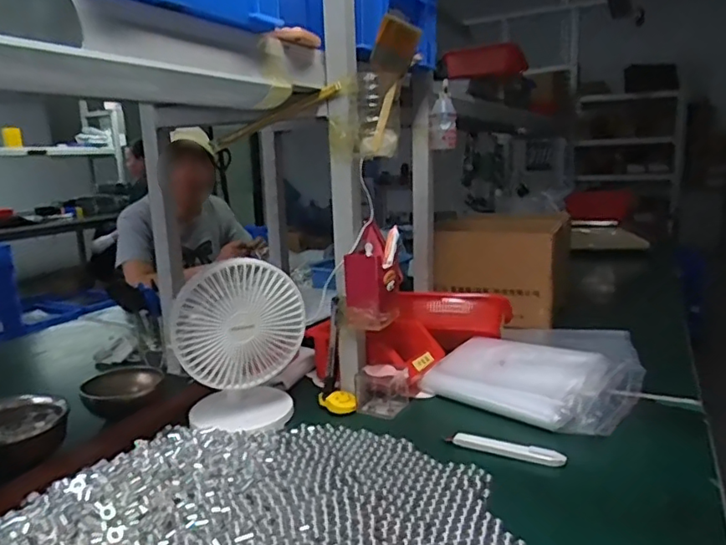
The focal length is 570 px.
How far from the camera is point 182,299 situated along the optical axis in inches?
26.91

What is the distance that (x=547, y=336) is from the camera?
3.372 feet

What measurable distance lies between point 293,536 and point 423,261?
62.4 centimetres

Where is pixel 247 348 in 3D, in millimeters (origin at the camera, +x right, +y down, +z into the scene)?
(-145, 95, 719)

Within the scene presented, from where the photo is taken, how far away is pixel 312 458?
0.651 meters

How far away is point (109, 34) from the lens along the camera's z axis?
440 millimetres

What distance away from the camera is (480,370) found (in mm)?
808

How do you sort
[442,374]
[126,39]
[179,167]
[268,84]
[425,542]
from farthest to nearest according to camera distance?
[179,167] → [442,374] → [268,84] → [425,542] → [126,39]

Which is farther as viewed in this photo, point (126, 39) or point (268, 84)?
point (268, 84)

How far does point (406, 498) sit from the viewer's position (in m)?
0.567

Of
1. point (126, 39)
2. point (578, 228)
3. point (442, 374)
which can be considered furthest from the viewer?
point (578, 228)

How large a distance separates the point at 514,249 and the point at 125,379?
67.4 cm

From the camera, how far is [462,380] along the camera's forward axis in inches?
31.19

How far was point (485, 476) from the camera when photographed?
59.3cm

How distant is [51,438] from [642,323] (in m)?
1.250

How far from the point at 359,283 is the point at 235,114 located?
0.308 metres

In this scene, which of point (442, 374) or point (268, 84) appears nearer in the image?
point (268, 84)

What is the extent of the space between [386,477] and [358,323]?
213 mm

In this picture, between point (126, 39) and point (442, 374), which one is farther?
point (442, 374)

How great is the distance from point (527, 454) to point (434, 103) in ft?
2.027

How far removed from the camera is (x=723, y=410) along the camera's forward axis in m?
1.897

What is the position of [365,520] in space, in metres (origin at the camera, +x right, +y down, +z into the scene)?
(0.002, 0.232, 0.534)

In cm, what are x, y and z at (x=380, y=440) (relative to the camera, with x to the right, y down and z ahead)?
(2.1, 19.9, 67.9)
